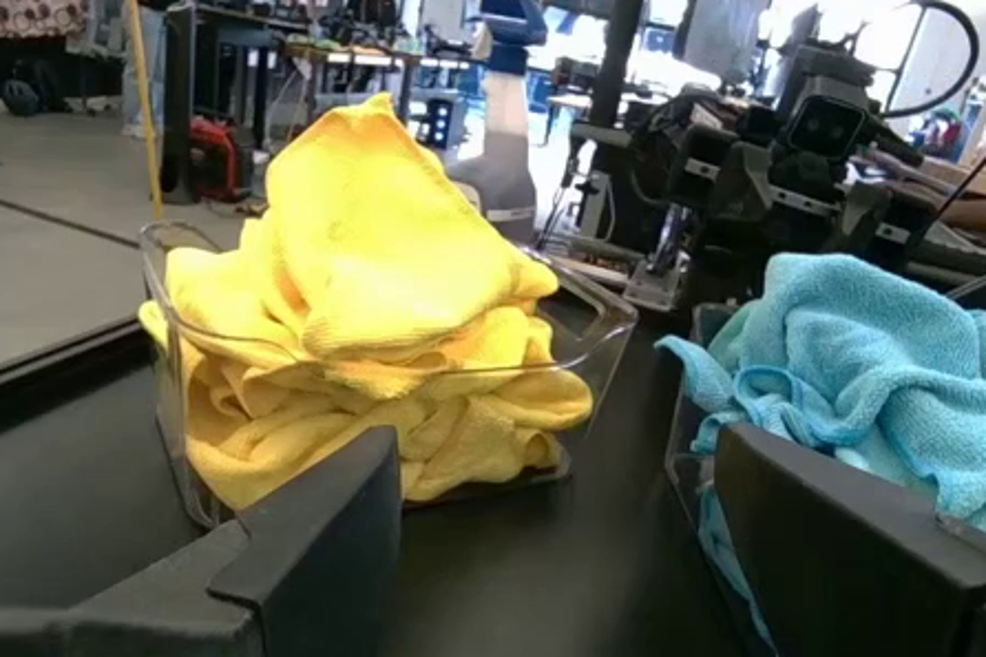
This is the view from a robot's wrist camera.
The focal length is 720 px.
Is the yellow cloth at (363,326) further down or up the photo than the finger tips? Up
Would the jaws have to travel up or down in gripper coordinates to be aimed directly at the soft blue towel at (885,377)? Down
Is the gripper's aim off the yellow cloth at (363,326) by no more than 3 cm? No
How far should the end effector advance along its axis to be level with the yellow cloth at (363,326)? About 18.3 cm
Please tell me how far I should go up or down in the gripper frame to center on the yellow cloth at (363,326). Down by 3.9 cm
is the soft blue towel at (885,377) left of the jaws No
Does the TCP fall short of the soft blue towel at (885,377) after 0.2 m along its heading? No
